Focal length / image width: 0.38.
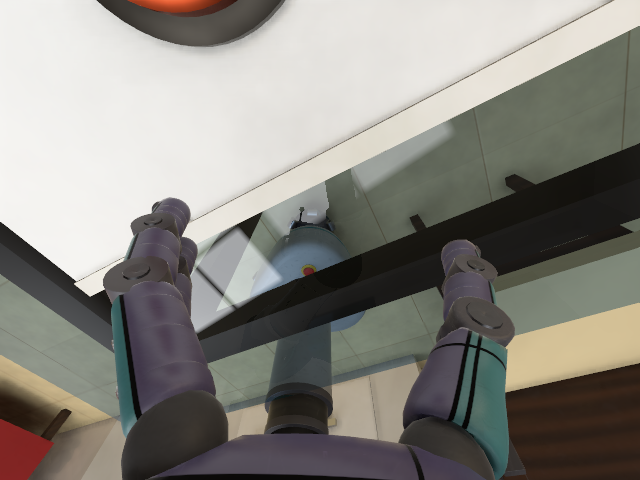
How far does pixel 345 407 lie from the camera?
1374mm

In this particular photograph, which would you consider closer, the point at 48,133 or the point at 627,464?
the point at 48,133

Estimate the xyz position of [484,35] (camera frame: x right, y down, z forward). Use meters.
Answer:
(0.078, -0.097, 0.126)

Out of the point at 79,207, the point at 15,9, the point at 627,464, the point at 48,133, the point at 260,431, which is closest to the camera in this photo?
the point at 15,9

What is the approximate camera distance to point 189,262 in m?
0.09

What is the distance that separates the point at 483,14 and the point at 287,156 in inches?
4.50

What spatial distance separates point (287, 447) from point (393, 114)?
0.15 meters

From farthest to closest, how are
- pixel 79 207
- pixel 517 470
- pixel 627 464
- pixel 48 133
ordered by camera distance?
pixel 627 464 → pixel 517 470 → pixel 79 207 → pixel 48 133

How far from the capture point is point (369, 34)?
127mm

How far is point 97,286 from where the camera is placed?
8.33 inches

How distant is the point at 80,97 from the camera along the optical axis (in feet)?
0.47

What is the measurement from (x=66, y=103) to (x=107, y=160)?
3.2cm

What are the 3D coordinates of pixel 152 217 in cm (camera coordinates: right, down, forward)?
(-4.6, -0.6, 7.3)

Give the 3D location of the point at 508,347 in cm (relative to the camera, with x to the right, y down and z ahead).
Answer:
(47.9, 27.3, 67.4)

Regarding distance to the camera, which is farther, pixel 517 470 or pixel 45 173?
pixel 517 470

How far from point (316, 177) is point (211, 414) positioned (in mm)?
140

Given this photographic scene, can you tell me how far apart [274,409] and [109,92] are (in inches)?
23.38

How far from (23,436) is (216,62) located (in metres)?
2.61

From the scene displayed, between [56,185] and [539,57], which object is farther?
[56,185]

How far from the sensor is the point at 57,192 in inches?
6.81

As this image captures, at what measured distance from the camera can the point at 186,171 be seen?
16.4cm

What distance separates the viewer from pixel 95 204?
6.97 inches

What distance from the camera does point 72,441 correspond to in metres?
1.88
